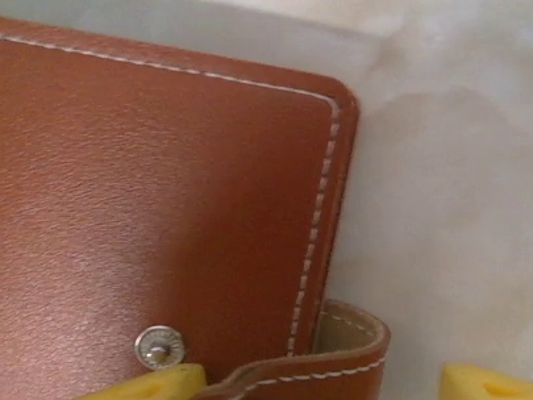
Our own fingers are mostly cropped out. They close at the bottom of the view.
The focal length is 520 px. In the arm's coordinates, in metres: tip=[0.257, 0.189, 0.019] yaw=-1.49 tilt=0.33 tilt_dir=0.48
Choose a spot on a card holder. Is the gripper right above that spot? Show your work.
Card holder: at (119, 187)
Where the gripper would land: (323, 389)
Offset right in the picture: about -0.035 m
Offset up in the picture: about 0.037 m
Picture right, in the arm's axes = (cos(yaw), sin(yaw)) = (cos(-1.49), sin(-1.49)) = (0.081, -0.997)
Picture up, in the arm's axes = (-sin(yaw), cos(yaw)) = (0.997, 0.081)
Move = offset right * picture right + offset up * picture up = -0.035 * (0.081, -0.997) + 0.037 * (0.997, 0.081) = (0.034, 0.038) m
Target = tip + move = (0.257, 0.189) + (0.034, 0.038) = (0.291, 0.227) m
Length of the move = sqrt(0.034^2 + 0.038^2) = 0.051 m
Lined up (within 0.02 m)? 0.051 >= 0.02, so no
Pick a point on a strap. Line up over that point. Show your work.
Strap: at (324, 391)
Where the gripper would land: (323, 389)
Offset right in the picture: about 0.002 m
Offset up in the picture: about 0.007 m
Picture right, in the arm's axes = (cos(yaw), sin(yaw)) = (cos(-1.49), sin(-1.49)) = (0.081, -0.997)
Picture up, in the arm's axes = (-sin(yaw), cos(yaw)) = (0.997, 0.081)
Move = offset right * picture right + offset up * picture up = 0.002 * (0.081, -0.997) + 0.007 * (0.997, 0.081) = (0.007, -0.001) m
Target = tip + move = (0.257, 0.189) + (0.007, -0.001) = (0.264, 0.188) m
Length of the move = sqrt(0.007^2 + (-0.001)^2) = 0.007 m
Lined up before moving (within 0.02 m)? 0.007 < 0.02, so yes
